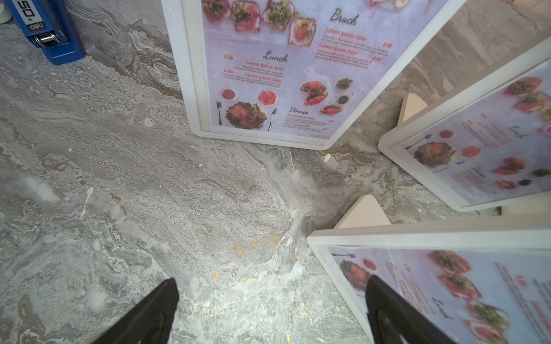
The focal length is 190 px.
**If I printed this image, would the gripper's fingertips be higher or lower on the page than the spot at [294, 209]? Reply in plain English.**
The gripper's fingertips are lower in the image.

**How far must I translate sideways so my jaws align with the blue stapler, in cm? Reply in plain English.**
The sideways correction needed to align the end effector with the blue stapler is 19.8 cm left.

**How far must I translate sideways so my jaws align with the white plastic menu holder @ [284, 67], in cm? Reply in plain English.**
The sideways correction needed to align the end effector with the white plastic menu holder @ [284, 67] is 1.0 cm right.

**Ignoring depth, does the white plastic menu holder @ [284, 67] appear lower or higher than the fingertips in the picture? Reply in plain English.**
The white plastic menu holder @ [284, 67] is higher in the picture.

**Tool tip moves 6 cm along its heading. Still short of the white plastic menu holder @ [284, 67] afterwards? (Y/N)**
Y

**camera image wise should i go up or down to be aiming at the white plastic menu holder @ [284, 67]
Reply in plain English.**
To point right at the white plastic menu holder @ [284, 67], the image-frame shift for the gripper is up.

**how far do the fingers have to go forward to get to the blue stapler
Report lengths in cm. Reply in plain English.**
The gripper's remaining advance to be level with the blue stapler is 14.6 cm.

